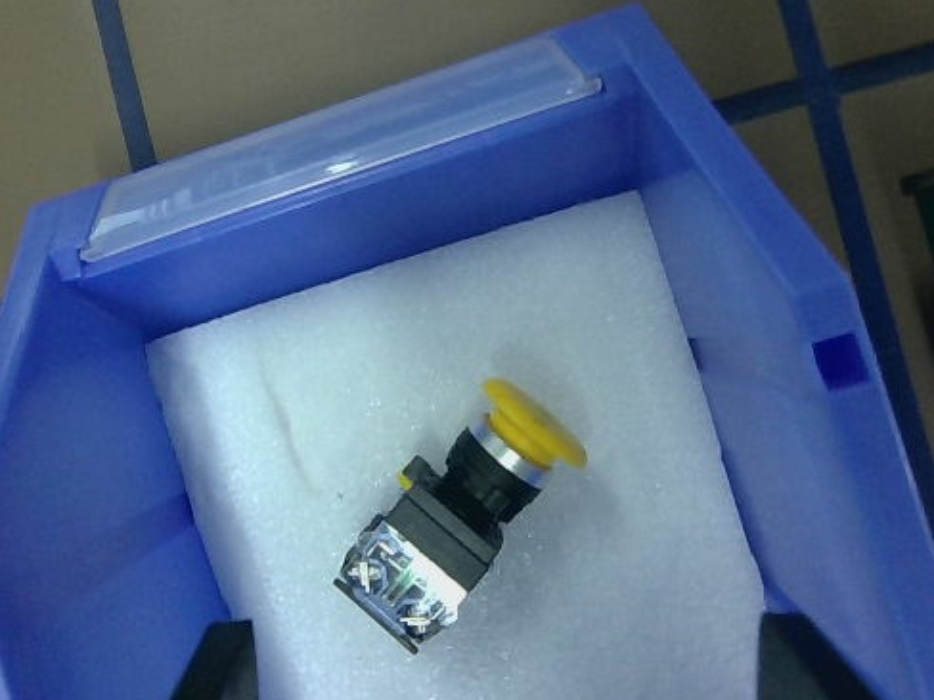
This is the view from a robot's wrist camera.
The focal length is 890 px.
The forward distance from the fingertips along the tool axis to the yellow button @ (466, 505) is 9.7 cm.
